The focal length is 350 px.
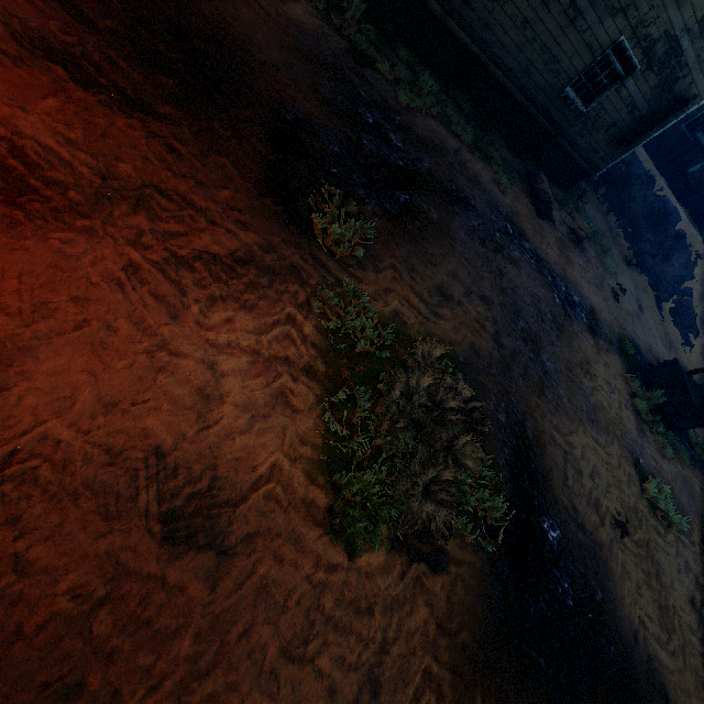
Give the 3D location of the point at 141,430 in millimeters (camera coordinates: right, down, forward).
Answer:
(-1369, 511, 2287)

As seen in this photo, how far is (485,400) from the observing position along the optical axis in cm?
470

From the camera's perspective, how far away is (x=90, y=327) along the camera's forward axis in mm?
2336

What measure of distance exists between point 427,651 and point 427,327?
3292mm

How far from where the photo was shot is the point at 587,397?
22.7ft

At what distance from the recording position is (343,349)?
359 centimetres

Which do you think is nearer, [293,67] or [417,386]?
[417,386]

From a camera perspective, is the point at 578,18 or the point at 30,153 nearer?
the point at 30,153

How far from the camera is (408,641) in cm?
277

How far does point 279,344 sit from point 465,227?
514cm

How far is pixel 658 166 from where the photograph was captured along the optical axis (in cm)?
2012

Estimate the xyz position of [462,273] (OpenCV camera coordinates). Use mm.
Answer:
(1856, -1321, 5910)

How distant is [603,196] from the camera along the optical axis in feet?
58.2

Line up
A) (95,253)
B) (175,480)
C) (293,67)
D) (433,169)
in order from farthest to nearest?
(433,169), (293,67), (95,253), (175,480)

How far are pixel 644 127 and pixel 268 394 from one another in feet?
52.9

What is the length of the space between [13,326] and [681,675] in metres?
8.67

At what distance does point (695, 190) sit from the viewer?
22.5 m

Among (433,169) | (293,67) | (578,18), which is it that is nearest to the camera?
(293,67)

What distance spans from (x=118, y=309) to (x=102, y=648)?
1.99 meters

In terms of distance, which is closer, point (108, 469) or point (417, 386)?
point (108, 469)

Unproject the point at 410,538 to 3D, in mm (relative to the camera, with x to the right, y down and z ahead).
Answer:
(531, 1682, 3176)

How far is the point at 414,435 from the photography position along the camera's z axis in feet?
10.8

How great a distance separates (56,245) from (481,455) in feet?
13.2
